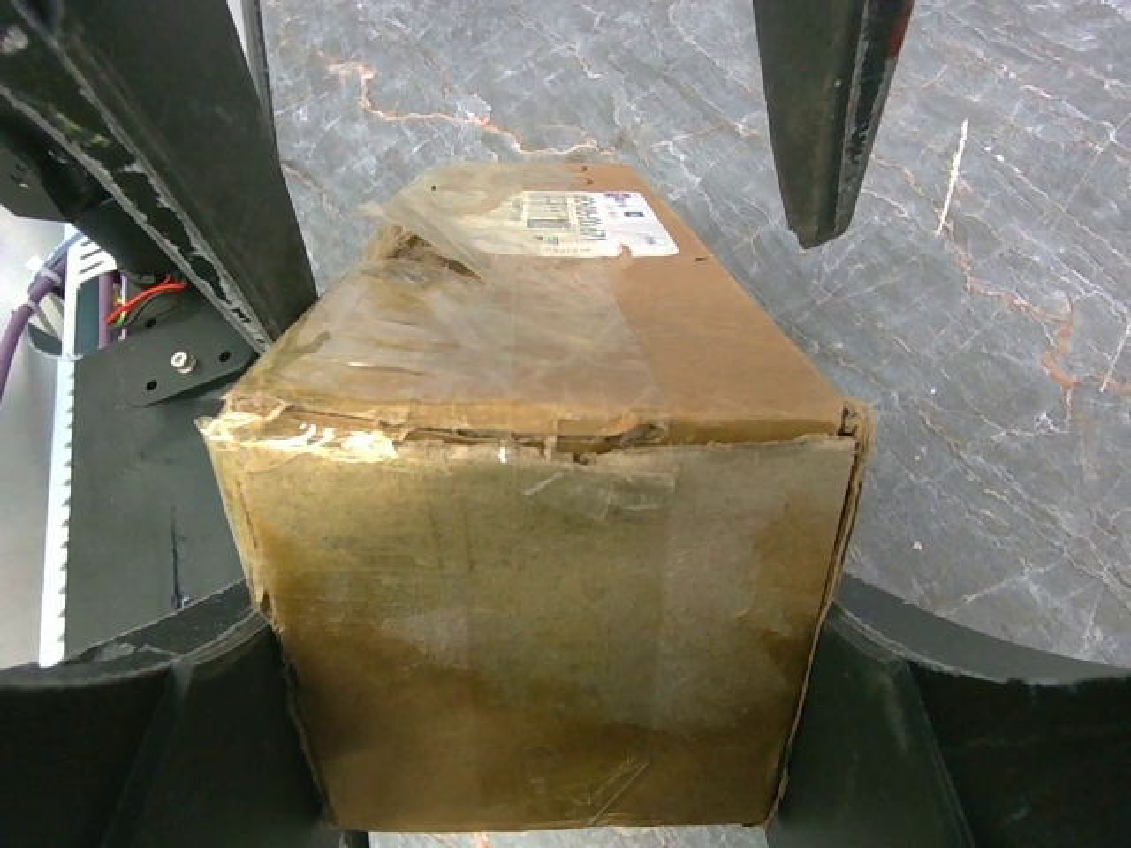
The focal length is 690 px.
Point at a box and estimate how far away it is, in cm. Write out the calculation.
Position in the image: (539, 481)
Edges: (223, 497), (856, 497)
Apparent size = 856 - 223 = 633 px
True size ~ 7.1 cm
Distance from the camera = focal length * true size / apparent size = 690 * 7.1 / 633 = 7.7 cm
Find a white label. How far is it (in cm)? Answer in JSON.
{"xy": [571, 225], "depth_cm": 15.9}
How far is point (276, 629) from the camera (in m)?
0.09
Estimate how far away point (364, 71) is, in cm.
42.4
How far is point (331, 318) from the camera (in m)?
0.10
